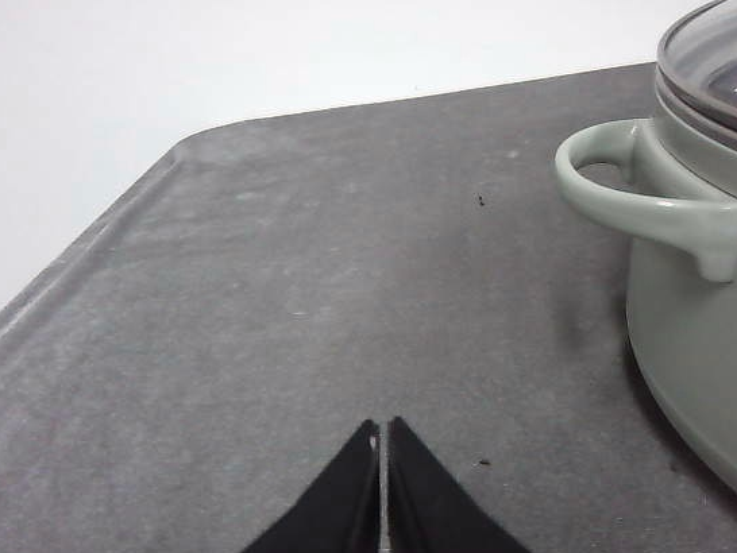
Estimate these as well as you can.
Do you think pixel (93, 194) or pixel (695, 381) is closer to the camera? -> Pixel (695, 381).
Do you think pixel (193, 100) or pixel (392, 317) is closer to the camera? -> Pixel (392, 317).
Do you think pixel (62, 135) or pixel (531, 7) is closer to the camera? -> Pixel (531, 7).
